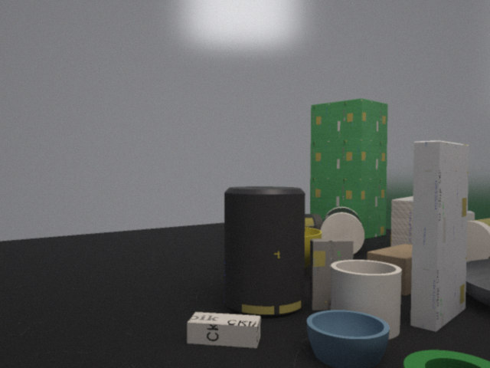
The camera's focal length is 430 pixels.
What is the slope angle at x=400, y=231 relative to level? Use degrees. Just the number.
90
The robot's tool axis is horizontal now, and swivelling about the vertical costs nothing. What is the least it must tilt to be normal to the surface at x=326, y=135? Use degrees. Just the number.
0
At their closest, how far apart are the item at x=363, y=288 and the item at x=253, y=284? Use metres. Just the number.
0.030
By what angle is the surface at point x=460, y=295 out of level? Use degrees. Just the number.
90
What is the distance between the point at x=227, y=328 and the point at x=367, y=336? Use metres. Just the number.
0.097
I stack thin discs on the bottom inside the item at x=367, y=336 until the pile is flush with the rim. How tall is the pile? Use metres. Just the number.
0.017
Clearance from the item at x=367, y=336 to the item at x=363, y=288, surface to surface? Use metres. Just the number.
0.004
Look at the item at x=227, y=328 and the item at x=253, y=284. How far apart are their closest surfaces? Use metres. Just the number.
0.037
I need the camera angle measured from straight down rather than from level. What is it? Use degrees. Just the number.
88
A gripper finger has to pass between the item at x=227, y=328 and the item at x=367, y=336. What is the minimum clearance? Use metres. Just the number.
0.035
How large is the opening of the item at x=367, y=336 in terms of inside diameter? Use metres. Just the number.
0.048
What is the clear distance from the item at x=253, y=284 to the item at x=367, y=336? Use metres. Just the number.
0.052
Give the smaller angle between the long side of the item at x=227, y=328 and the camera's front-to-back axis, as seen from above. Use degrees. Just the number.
81
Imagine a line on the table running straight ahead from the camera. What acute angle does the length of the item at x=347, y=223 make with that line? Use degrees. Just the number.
13
